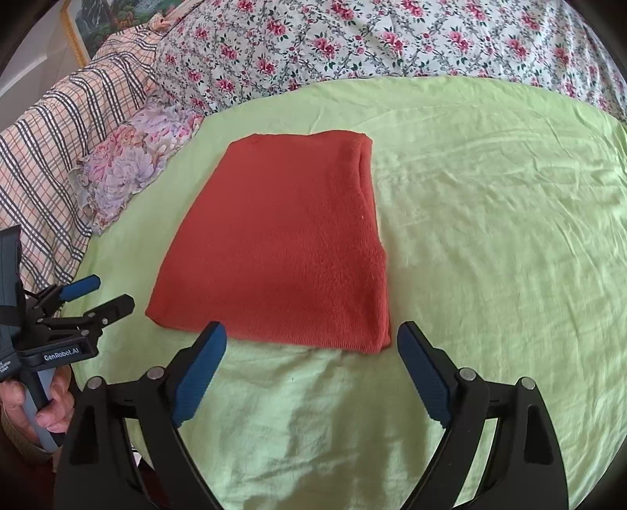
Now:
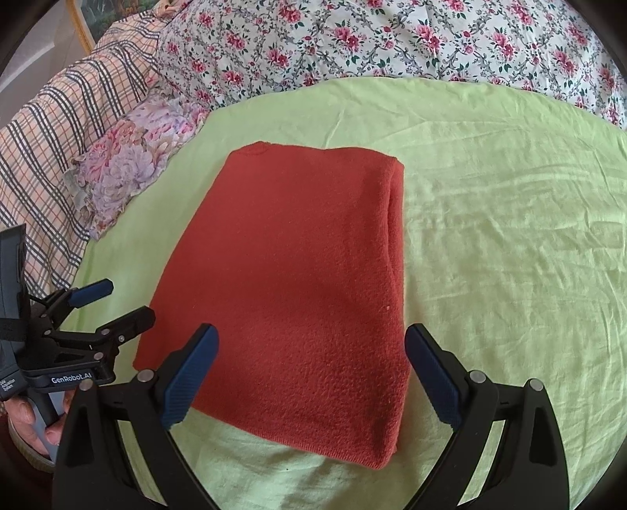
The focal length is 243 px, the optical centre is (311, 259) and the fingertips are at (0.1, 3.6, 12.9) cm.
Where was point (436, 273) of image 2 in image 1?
[403, 210]
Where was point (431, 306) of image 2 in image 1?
[401, 231]
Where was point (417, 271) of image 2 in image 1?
[388, 210]
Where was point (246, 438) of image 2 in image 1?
[252, 356]
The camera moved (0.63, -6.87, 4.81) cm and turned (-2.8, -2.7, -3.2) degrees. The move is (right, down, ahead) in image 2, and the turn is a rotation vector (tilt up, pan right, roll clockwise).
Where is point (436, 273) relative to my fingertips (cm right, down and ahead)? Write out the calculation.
Match in image 1: (403, 210)
Lens distortion: too large to triangulate
Depth by eye ~ 18.2 cm
Right of the camera ~ 10.3 cm
Down from the camera ~ 1.2 cm
From the fingertips = (right, down, depth) - fingertips = (10.3, 1.2, 18.2) - (0.1, 3.6, 12.9) = (10.2, -2.4, 5.3) cm
Between the fingers? no
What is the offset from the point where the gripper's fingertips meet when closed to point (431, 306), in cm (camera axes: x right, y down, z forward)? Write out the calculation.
Match in image 1: (401, 231)
Lens distortion: too large to triangulate
Depth by eye ~ 16.7 cm
Right of the camera ~ 9.2 cm
Down from the camera ~ 3.6 cm
From the fingertips = (right, down, depth) - fingertips = (9.2, 3.6, 16.7) - (0.1, 3.6, 12.9) = (9.1, 0.0, 3.8) cm
Between the fingers? no
